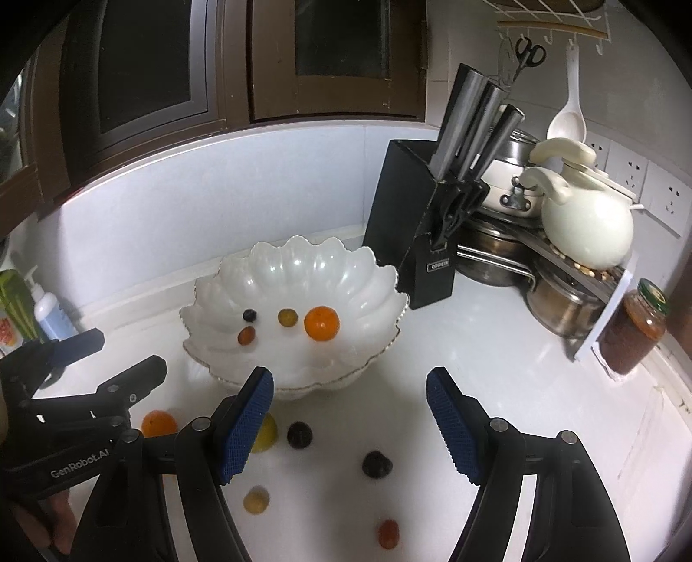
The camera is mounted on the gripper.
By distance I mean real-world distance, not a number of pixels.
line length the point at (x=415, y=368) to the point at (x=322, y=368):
114 millimetres.
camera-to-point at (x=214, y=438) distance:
63 millimetres.
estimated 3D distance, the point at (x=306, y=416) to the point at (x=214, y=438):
219 millimetres.
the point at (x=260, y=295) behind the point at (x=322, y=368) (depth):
106 millimetres.
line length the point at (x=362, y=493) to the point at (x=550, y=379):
287 millimetres.
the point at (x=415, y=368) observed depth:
309 millimetres.
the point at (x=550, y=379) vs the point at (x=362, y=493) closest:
The point at (x=362, y=493).
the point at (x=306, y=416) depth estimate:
258 millimetres.
